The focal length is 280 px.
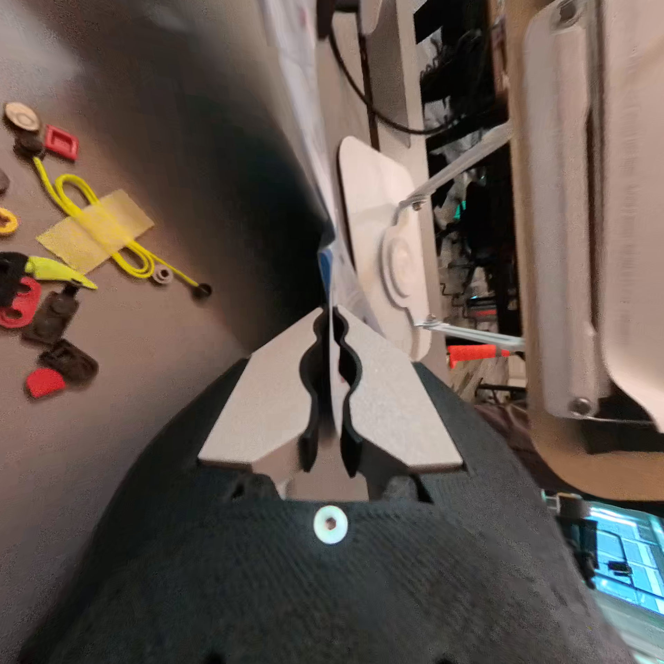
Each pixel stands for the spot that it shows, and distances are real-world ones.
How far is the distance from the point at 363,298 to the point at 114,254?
167mm

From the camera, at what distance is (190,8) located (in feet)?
0.434

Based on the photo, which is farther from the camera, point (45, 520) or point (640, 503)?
point (640, 503)

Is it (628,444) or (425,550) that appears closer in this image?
(425,550)

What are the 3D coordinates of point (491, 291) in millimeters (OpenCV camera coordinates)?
(2164, -546, 3776)

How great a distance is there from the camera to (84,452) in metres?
0.096

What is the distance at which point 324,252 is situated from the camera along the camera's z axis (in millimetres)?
149

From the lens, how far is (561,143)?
132mm

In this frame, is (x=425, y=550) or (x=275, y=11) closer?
(x=425, y=550)

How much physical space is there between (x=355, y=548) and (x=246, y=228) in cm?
15.0

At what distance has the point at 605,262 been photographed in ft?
0.477

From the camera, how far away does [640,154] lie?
13.4 cm

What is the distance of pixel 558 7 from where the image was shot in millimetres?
124

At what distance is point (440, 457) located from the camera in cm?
6.5

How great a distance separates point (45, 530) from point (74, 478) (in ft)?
0.049

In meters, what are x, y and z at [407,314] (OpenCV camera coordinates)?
(0.087, -0.020, 0.318)

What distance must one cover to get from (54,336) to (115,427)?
0.038m
